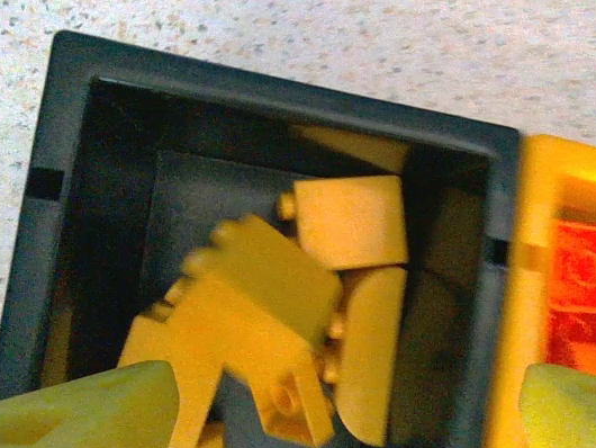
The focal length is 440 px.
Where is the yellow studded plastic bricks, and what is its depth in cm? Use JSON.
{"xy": [258, 315], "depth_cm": 12.8}
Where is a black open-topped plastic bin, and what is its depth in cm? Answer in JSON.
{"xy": [287, 113], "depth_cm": 10.7}
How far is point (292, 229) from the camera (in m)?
0.160
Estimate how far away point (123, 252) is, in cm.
14.3
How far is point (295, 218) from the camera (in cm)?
15.4
